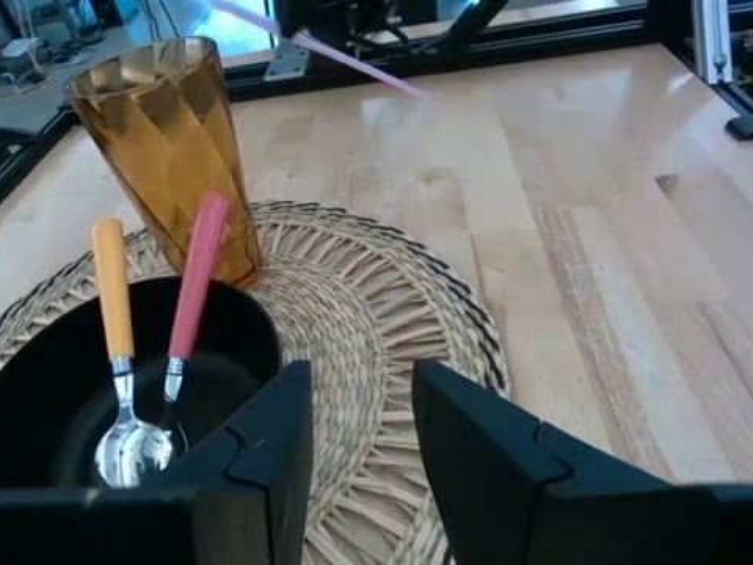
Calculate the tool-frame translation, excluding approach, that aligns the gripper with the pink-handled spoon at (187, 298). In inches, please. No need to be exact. The gripper should go 3 inches left and 2 inches down.
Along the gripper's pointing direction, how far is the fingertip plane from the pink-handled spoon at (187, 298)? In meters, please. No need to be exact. Around 0.17 meters forward.
